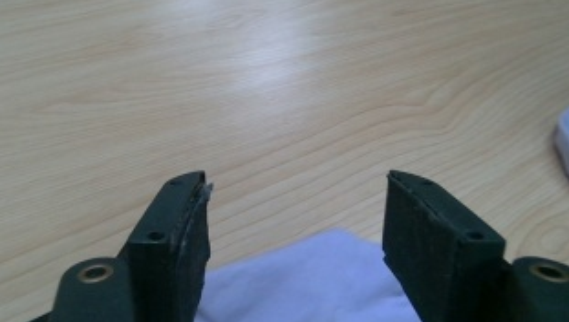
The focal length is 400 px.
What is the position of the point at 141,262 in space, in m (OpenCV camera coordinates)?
(-0.026, 0.018, 0.070)

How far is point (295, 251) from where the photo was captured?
197 millimetres

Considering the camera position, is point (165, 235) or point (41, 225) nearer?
point (165, 235)

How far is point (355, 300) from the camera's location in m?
0.185

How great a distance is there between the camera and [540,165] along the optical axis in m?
0.268

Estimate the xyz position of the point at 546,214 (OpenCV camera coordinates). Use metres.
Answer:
(0.152, 0.032, 0.240)

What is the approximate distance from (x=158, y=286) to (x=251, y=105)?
0.703ft

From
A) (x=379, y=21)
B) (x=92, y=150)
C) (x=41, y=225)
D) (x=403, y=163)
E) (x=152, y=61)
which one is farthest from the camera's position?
(x=379, y=21)

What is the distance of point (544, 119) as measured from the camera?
0.300 m

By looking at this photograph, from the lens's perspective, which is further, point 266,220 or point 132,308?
point 266,220

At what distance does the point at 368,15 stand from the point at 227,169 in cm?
22.4

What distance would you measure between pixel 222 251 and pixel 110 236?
58mm

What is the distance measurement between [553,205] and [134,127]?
0.856 ft

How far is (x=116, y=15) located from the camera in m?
0.332

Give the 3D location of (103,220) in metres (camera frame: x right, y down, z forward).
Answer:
(-0.096, 0.032, 0.203)

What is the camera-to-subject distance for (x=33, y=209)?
20.2cm

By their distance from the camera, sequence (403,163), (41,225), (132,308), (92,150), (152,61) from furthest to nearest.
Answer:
1. (152,61)
2. (403,163)
3. (92,150)
4. (41,225)
5. (132,308)

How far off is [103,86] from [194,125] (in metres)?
0.075

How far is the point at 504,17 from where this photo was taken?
0.397 metres

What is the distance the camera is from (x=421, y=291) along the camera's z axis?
3.33 inches

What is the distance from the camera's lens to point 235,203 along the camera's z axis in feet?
0.722

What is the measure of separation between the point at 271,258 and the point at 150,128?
4.71 inches
